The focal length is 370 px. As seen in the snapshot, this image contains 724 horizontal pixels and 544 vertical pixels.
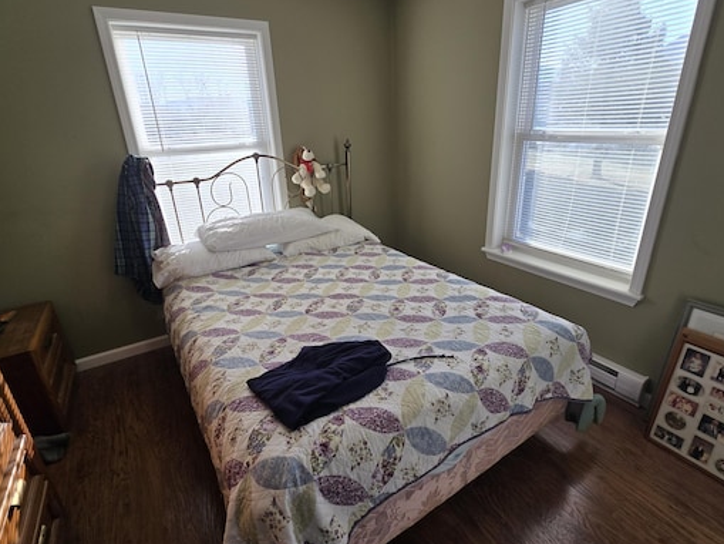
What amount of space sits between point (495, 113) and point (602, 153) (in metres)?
0.67

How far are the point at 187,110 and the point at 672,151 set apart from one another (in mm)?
2625

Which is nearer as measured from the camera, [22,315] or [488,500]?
[488,500]

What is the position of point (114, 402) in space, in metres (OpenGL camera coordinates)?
(-1.39, -0.73, -2.13)

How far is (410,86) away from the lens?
9.47 feet

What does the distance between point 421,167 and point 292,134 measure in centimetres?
104

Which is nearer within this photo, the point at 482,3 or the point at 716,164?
the point at 716,164

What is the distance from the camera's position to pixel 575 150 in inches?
80.3

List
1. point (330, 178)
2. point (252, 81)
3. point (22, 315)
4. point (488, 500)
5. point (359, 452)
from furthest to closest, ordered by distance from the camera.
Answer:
point (330, 178)
point (252, 81)
point (22, 315)
point (488, 500)
point (359, 452)

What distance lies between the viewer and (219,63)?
94.9 inches

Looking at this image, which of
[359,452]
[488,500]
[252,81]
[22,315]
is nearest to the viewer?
[359,452]

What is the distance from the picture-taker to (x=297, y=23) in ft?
8.29

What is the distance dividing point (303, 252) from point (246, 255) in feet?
1.19

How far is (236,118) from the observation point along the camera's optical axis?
101 inches

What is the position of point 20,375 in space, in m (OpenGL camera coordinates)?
(-1.55, -0.47, -1.72)

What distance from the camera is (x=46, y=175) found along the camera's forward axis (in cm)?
209

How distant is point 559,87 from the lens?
6.65ft

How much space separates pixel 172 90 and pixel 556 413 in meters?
2.76

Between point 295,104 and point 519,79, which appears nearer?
point 519,79

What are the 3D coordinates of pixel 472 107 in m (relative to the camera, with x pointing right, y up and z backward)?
(0.73, 1.08, -2.43)

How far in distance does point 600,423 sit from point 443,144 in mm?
1991

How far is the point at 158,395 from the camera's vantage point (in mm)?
2177

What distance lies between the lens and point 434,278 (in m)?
2.01
